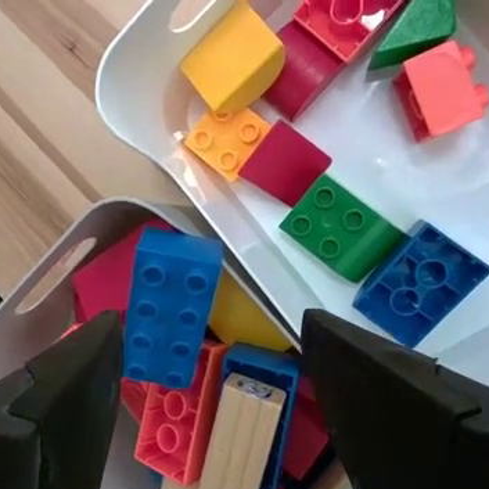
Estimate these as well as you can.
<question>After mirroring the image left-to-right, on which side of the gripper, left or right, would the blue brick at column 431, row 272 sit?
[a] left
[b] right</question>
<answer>a</answer>
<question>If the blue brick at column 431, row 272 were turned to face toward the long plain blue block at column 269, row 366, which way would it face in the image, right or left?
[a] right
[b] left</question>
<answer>b</answer>
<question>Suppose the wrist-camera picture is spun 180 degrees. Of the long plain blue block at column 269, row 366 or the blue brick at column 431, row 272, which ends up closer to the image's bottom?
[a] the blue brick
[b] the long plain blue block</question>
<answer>a</answer>
